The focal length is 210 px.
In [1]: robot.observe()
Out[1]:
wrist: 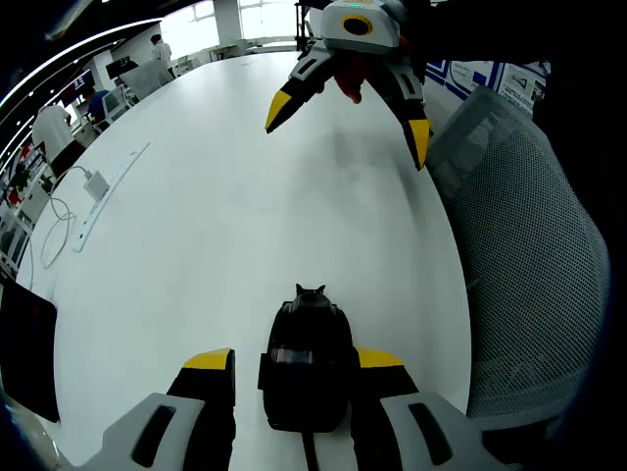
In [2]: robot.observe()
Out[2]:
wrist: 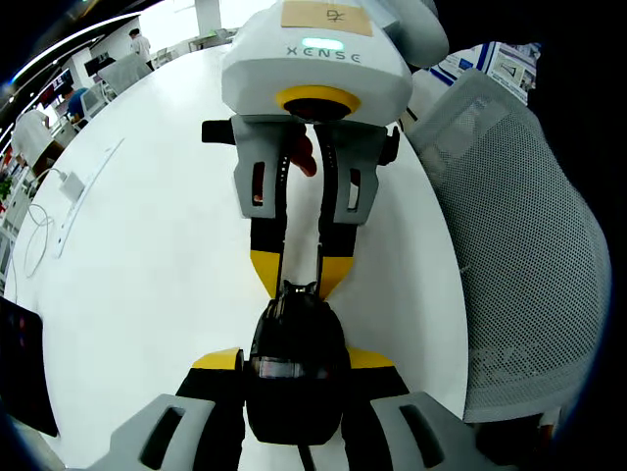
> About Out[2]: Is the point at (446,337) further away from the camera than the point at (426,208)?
no
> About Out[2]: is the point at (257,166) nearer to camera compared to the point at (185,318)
yes
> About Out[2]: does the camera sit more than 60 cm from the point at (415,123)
no
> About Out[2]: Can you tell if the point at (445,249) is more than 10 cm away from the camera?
yes
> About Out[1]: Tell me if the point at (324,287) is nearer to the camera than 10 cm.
no
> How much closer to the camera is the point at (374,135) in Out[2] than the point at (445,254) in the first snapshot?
10.5 cm
